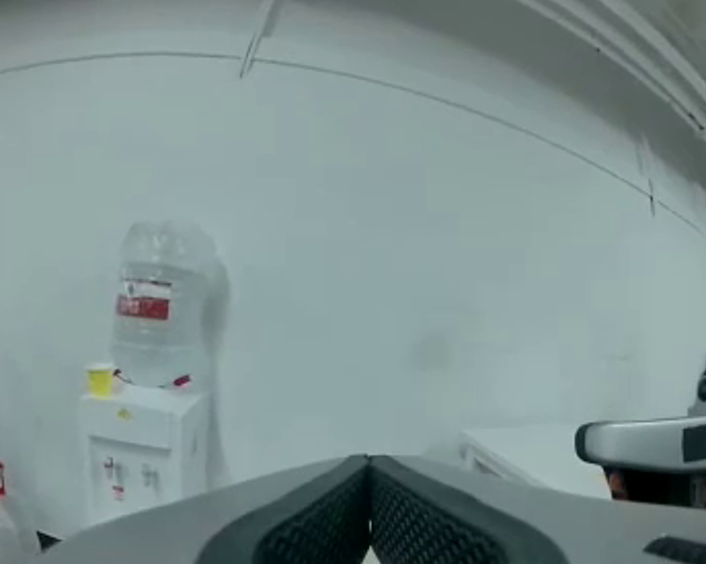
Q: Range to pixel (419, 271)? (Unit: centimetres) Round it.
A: Roughly 116 centimetres.
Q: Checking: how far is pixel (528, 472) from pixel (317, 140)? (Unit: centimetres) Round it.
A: Somewhere around 130 centimetres.
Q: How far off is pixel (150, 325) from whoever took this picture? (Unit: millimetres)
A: Depth: 732 millimetres.
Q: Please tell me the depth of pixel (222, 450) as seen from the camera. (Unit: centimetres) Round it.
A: About 94 centimetres.
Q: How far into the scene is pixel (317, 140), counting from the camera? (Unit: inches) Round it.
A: Looks like 45 inches.
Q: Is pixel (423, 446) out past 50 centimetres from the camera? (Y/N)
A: Y
